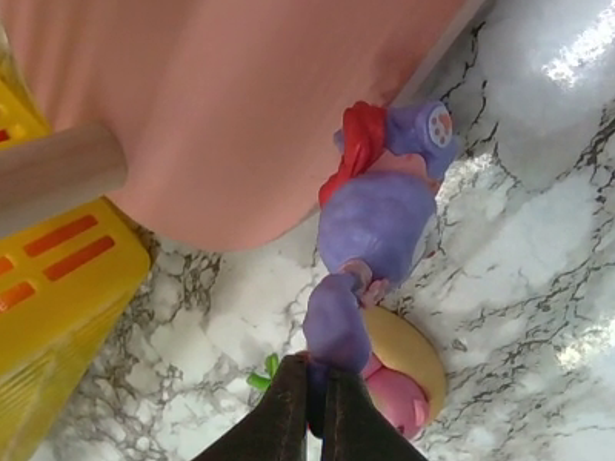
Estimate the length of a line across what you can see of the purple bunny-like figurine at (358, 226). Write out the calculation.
True size: about 2.5 cm
Edges: (321, 213), (415, 247)
Size in pixels = sqrt((415 - 321)^2 + (247 - 213)^2) = 100 px
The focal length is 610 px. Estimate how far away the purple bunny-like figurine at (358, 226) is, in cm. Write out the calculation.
Depth = focal length * true size / size in pixels = 610 * 2.5 / 100 = 15.2 cm
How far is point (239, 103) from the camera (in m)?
0.20
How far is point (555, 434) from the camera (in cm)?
23.6
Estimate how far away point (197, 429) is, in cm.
39.4
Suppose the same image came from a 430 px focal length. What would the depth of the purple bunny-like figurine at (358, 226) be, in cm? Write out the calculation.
Depth = focal length * true size / size in pixels = 430 * 2.5 / 100 = 10.8 cm
